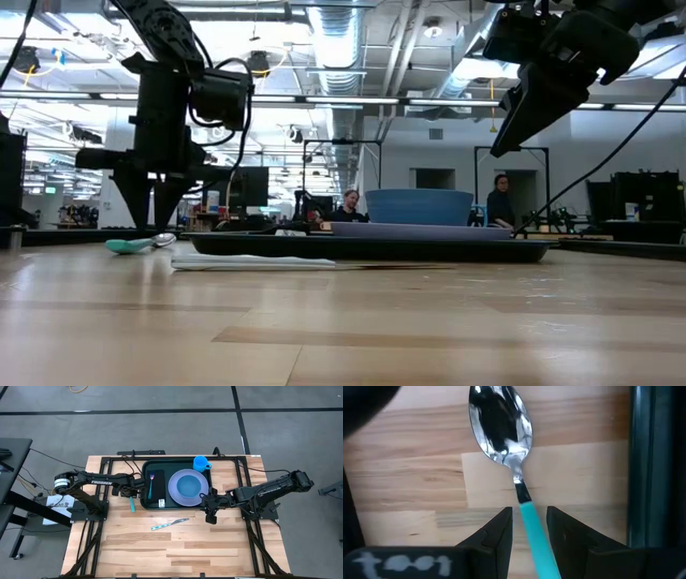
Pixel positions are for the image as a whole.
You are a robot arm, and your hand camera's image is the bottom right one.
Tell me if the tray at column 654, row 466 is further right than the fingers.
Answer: Yes.
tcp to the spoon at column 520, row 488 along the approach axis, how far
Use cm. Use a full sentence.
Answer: The along-axis distance from the fingertips to the spoon at column 520, row 488 works out to 2.1 cm.
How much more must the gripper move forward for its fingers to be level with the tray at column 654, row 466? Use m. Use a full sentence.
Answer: Moving straight along its axis, the tool tip reaches the level of the tray at column 654, row 466 after 0.010 m.
